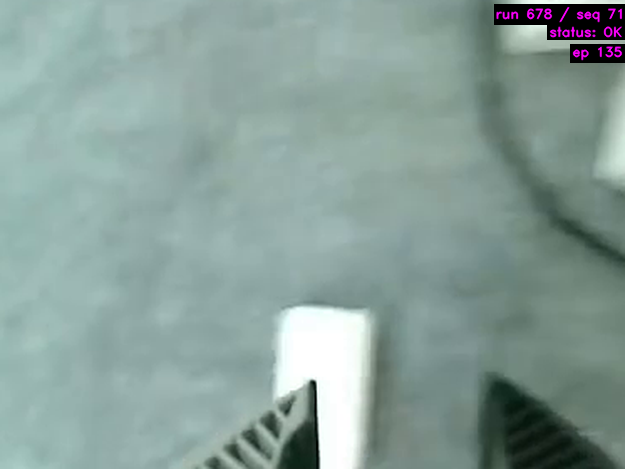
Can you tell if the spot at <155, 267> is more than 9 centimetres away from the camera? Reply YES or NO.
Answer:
YES
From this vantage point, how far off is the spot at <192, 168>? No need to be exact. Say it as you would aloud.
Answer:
twenty centimetres
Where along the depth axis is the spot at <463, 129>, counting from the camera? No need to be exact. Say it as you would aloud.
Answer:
twenty centimetres
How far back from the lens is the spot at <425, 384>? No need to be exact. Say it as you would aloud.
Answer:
twenty centimetres
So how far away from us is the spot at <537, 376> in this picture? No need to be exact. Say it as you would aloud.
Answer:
twenty centimetres
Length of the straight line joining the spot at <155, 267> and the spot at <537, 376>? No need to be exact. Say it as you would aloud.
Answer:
eleven centimetres
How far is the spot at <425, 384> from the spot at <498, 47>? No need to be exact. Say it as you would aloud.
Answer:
ten centimetres
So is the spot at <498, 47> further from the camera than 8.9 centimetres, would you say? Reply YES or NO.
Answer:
YES
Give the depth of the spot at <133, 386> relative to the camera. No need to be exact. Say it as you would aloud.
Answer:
twenty-one centimetres
